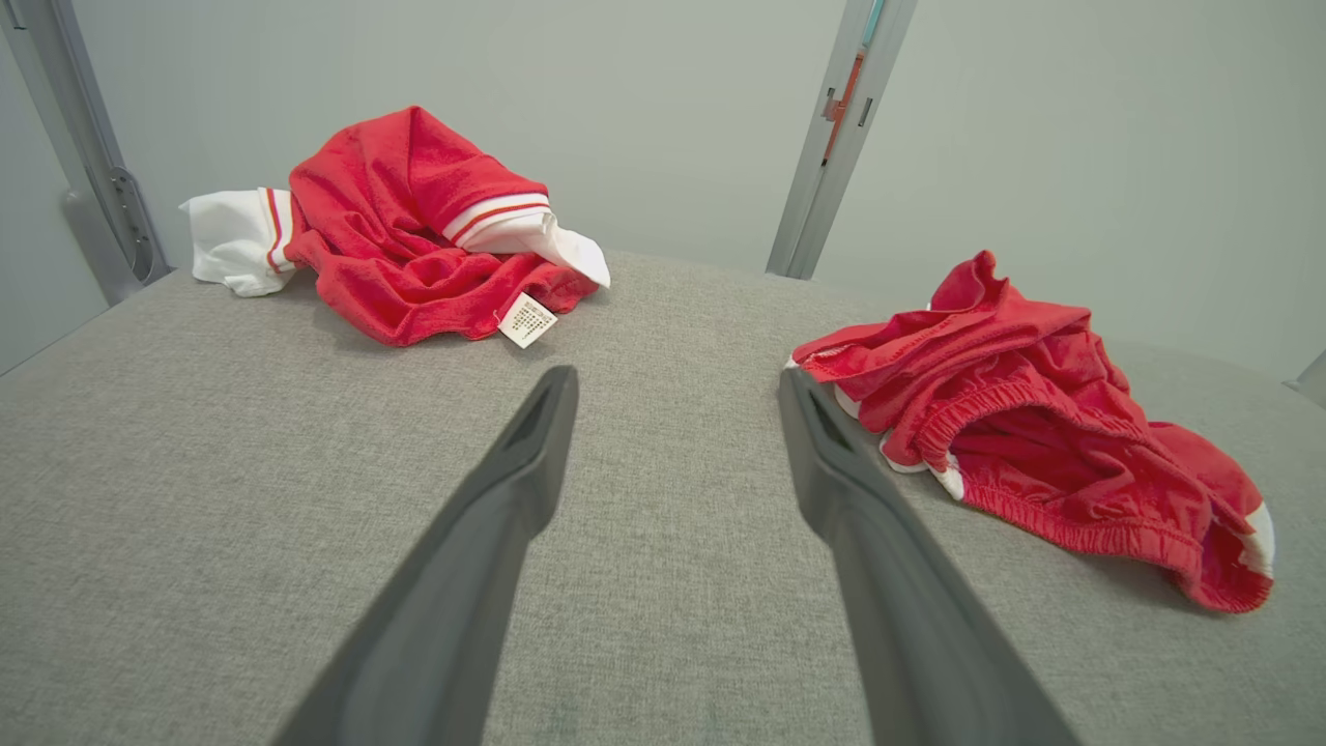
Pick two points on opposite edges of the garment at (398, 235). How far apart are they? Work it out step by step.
Actual size ≈ 20.0 cm
Opposite edges: (230, 286), (546, 192)
Apparent size = √((546 - 230)² + (286 - 192)²) = 330 px
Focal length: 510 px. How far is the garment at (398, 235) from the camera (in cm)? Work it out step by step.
Depth = focal length × actual size / apparent size = 510 × 20.0 / 330 = 30.9 cm
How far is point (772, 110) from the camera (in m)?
0.655
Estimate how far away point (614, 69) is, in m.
0.632
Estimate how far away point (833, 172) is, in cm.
69.7
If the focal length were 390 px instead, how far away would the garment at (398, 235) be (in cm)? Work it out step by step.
Depth = focal length × actual size / apparent size = 390 × 20.0 / 330 = 23.6 cm
